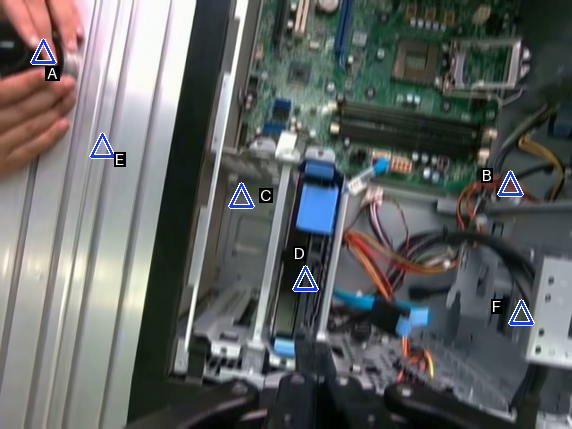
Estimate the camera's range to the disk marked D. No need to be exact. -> 21 centimetres.
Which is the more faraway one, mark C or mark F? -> Mark C.
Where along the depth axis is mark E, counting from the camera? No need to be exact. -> 37 centimetres.
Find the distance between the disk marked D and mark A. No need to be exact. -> 33 centimetres.
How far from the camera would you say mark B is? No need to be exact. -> 30 centimetres.
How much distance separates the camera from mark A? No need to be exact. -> 33 centimetres.
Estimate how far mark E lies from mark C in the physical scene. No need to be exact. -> 16 centimetres.
